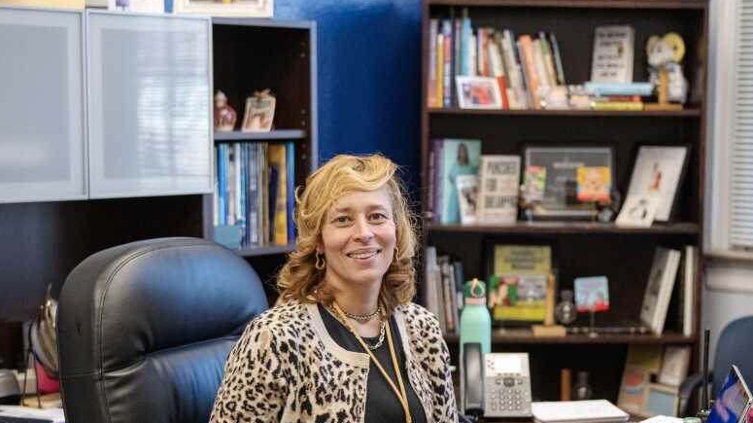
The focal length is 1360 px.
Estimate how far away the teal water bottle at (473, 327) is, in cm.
347.5
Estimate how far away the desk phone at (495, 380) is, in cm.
329.9
